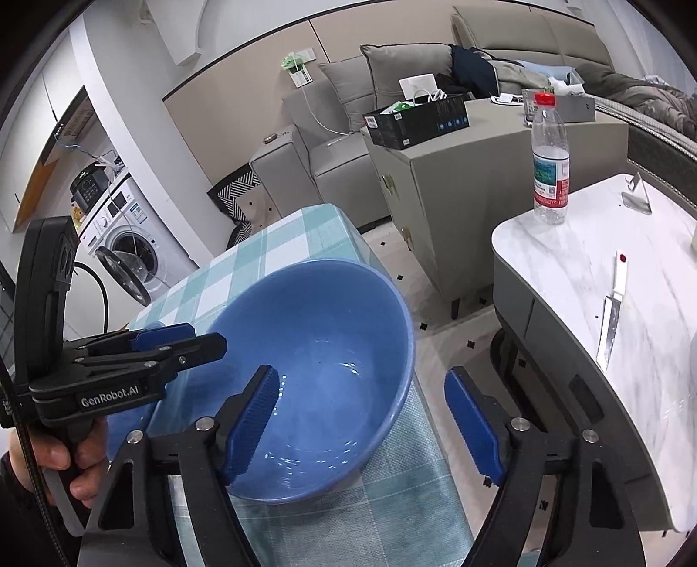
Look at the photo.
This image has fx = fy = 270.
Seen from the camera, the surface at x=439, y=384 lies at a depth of 64 centimetres.
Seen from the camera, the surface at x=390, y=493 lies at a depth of 15 centimetres.
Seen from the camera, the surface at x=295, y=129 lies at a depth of 109 centimetres.
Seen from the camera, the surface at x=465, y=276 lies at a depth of 59 centimetres.
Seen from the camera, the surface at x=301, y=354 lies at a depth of 22 centimetres.
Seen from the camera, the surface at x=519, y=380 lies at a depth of 55 centimetres.
